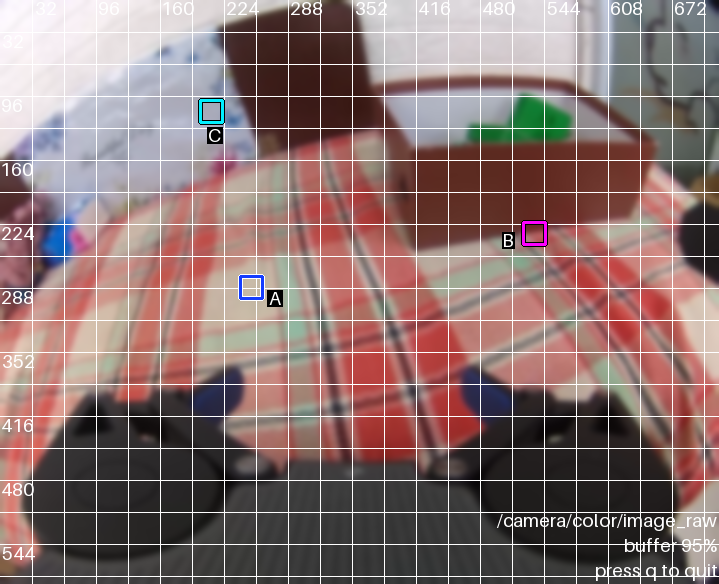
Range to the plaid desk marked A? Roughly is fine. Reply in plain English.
That's 0.30m.
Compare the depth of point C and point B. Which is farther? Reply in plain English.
My answer is point C.
